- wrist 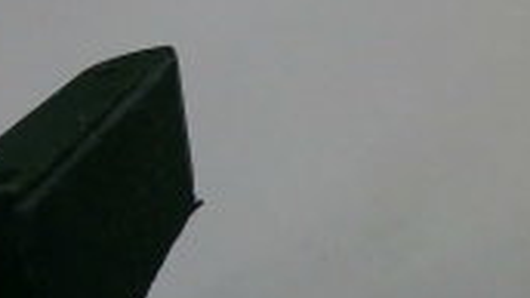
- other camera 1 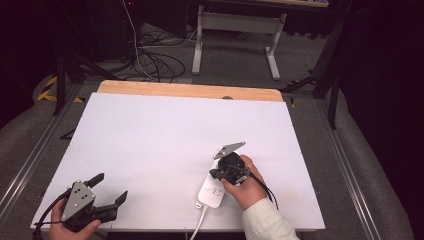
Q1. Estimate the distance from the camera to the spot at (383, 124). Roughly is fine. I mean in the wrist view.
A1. About 21 centimetres

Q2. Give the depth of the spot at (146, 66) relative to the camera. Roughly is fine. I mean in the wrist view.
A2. About 10 centimetres

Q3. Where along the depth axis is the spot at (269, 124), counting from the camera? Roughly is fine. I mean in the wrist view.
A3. About 23 centimetres

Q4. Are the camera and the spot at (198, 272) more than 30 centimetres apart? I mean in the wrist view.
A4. No

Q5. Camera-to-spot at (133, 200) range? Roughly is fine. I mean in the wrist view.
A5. About 9 centimetres

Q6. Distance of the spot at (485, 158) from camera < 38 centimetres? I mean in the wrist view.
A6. Yes

